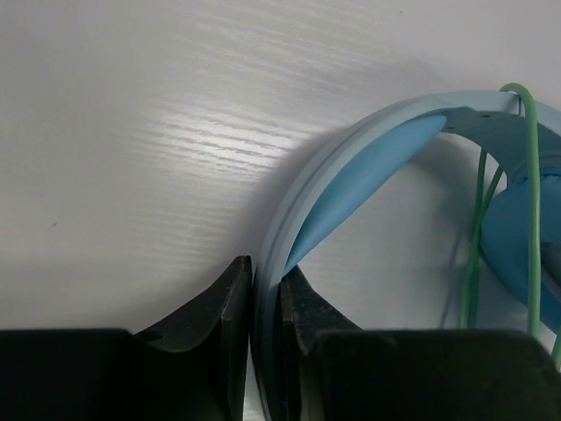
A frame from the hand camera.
- So how far away from us is pixel [63, 11] in this picture in mm? Roughly is fine. Spell it out.
- One hundred thirty-five millimetres.
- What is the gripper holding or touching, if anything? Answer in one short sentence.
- The gripper is holding a pale blue curved band.
- How far is the spot near [524, 238] from me, looking through this camera in mm? Roughly is fine. Spell it out.
- One hundred sixty-nine millimetres.
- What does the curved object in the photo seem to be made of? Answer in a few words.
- Probably smooth plastic
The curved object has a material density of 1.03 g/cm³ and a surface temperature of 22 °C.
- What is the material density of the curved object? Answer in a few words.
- 1.03 g/cm³
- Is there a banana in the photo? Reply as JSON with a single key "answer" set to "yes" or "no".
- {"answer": "no"}
